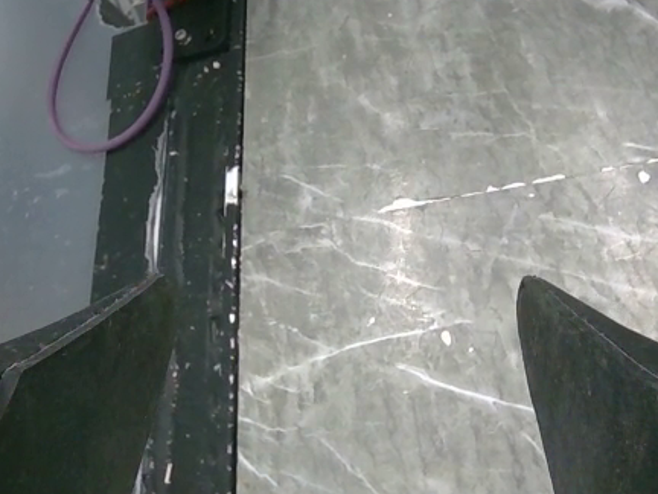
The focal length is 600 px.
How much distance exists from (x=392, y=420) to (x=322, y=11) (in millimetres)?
298

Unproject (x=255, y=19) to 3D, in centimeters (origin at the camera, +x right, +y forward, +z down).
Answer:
(-5.8, 46.9, -18.0)

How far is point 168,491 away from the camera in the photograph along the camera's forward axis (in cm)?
37.5

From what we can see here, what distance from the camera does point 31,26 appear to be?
1.870 feet

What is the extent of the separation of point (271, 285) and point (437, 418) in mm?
134

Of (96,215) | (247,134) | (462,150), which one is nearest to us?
(462,150)

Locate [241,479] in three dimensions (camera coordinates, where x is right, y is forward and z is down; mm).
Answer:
(-51, 361, 136)

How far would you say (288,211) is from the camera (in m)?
0.404

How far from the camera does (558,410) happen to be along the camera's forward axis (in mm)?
116

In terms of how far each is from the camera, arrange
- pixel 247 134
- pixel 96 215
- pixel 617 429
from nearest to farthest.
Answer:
1. pixel 617 429
2. pixel 247 134
3. pixel 96 215

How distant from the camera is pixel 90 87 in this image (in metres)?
0.511

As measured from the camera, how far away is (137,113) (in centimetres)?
48.0

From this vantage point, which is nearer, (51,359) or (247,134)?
(51,359)

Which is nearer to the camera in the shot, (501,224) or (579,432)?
(579,432)

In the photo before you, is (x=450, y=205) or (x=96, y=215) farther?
(x=96, y=215)

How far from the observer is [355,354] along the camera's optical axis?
357 millimetres

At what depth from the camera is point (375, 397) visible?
34.5 centimetres

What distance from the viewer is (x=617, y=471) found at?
8.7cm

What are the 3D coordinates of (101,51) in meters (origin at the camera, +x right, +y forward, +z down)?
(-0.197, 0.522, -0.170)

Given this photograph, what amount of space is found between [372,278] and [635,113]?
18.3 centimetres

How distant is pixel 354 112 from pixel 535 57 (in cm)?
12.4

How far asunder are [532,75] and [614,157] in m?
0.075

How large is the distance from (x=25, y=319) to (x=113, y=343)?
391 mm
